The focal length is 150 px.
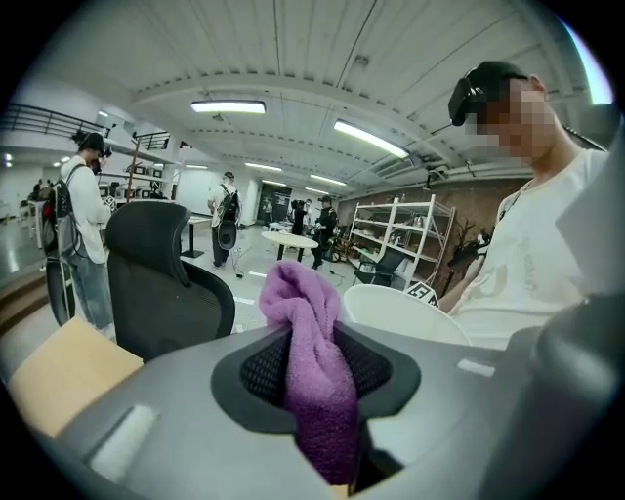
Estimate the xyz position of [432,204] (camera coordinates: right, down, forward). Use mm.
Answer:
(1880, -712, 1883)

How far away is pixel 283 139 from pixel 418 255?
3.806 m

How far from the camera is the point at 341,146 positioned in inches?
116.94

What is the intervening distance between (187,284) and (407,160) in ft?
11.419

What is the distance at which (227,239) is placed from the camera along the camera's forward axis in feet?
7.481

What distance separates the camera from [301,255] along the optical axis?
8.575 ft

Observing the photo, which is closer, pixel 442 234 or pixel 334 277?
pixel 442 234

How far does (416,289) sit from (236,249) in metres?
3.876

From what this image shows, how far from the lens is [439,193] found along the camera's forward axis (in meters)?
2.294

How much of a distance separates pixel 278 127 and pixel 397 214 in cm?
351.6

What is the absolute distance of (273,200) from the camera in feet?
17.279

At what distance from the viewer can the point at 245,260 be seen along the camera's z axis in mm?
3028

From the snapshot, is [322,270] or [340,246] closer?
[322,270]

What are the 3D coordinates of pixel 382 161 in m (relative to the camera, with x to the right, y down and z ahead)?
(1.685, -2.124, 3.036)

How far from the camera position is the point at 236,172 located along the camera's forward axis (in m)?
4.508

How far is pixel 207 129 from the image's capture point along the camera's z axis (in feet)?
8.461

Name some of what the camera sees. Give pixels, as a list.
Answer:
- cloth (312,361)
- shade (401,312)

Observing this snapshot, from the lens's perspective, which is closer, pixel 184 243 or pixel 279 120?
pixel 279 120
